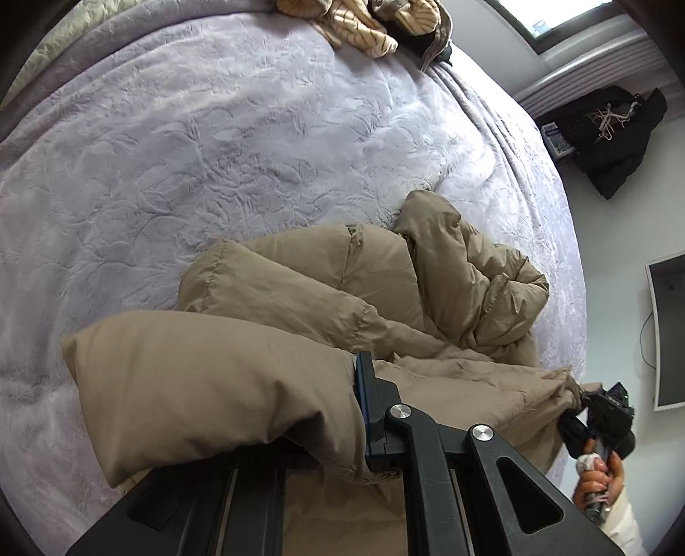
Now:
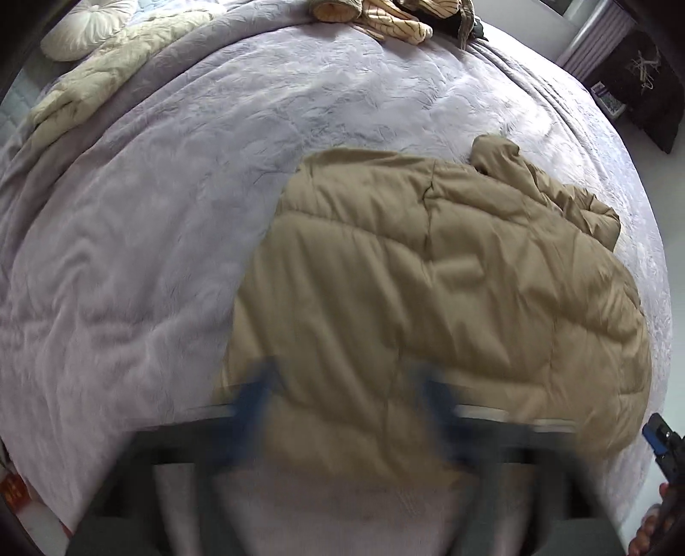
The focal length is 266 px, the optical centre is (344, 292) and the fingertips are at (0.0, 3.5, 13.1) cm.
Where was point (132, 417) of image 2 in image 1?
[53, 482]
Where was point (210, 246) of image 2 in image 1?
[94, 308]
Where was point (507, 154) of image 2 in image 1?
[445, 224]
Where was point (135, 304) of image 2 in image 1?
[31, 364]
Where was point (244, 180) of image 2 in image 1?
[132, 224]
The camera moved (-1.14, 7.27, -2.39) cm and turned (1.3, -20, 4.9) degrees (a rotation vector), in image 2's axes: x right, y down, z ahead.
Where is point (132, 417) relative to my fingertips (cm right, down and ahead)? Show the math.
Same point in image 1: (53, 482)
Lens distortion: too large to triangulate
Depth ≈ 16.5 cm
Right of the camera ≈ -19.5 cm
Down from the camera ≈ 11.6 cm
From the fingertips = (right, down, depth) − fingertips = (-19.5, 11.6, 16.5) − (0.0, 3.5, 13.1) = (-19.5, 8.1, 3.4) cm
Would closing now pinch that exact spot? no
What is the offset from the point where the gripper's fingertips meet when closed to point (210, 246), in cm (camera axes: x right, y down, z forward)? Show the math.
Same point in image 1: (94, 308)
Lens distortion: too large to triangulate
Depth ≈ 21.7 cm
Right of the camera ≈ -12.2 cm
Down from the camera ≈ -4.2 cm
From the fingertips = (right, down, depth) − fingertips = (-12.2, -4.2, 21.7) − (0.0, 3.5, 13.1) = (-12.2, -7.7, 8.6) cm
Would closing now pinch that exact spot? no
